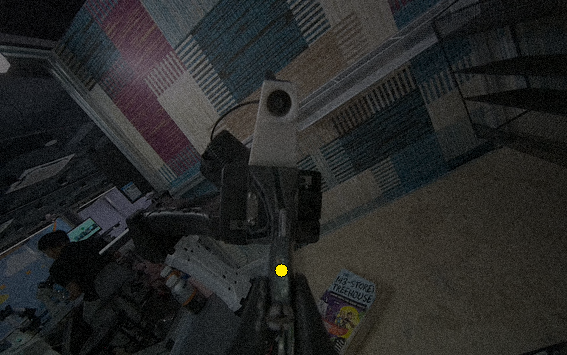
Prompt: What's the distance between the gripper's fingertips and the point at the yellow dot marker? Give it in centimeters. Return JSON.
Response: {"answer_cm": 1.3}

